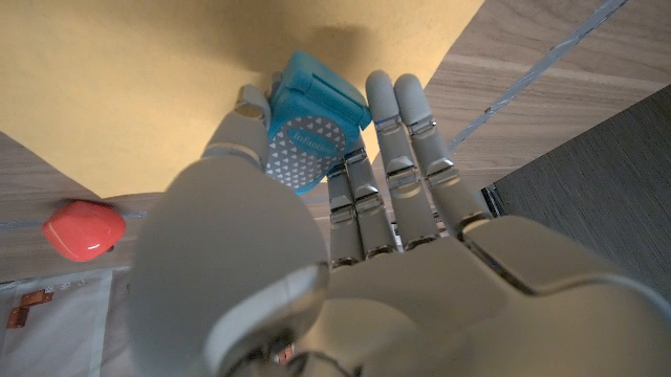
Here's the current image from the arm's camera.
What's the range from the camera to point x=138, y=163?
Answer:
216mm
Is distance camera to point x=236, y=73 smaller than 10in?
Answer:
yes
